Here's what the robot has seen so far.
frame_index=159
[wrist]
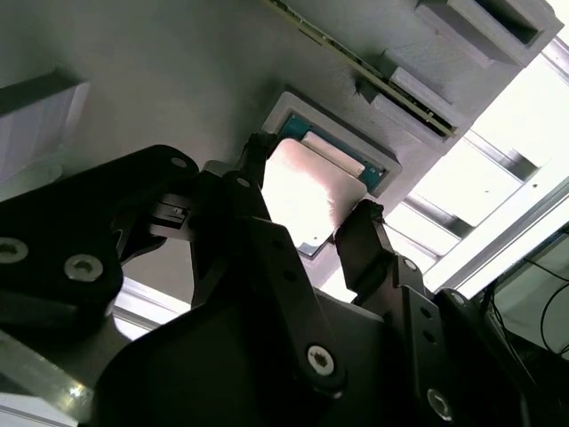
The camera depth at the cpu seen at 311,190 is 14.7 centimeters.
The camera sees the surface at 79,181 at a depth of 8.4 centimeters.
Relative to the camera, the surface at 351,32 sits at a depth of 12.9 centimeters.
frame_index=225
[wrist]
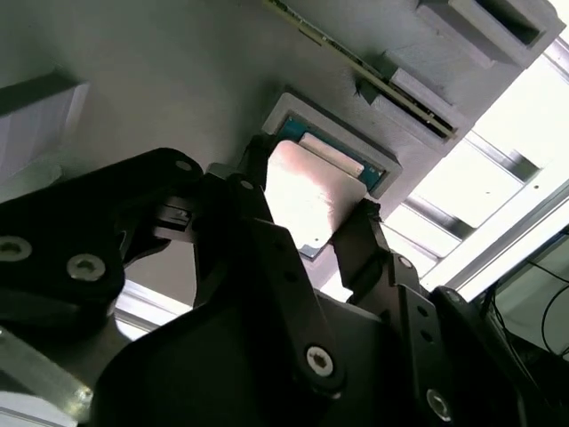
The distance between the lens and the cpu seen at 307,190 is 14.4 centimeters.
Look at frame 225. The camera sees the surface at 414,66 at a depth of 13.4 centimeters.
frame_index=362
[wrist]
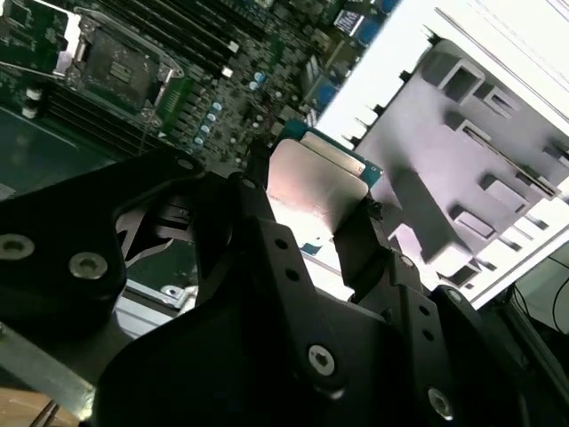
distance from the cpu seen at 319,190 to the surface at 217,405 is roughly 10.0 centimeters
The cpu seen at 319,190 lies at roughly 14.4 centimeters from the camera.
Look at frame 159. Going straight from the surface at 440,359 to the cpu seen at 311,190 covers 8.5 centimeters.
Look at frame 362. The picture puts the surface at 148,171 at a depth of 9.6 centimeters.
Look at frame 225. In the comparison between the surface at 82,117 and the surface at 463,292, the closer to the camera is the surface at 82,117.
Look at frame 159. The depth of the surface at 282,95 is 13.0 centimeters.
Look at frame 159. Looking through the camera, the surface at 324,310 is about 8.4 centimeters away.
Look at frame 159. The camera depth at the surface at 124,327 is 22.6 centimeters.
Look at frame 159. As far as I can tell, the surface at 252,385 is 6.2 centimeters from the camera.
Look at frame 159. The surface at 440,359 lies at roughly 7.7 centimeters from the camera.
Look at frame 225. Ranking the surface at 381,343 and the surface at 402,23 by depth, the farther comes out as the surface at 402,23.
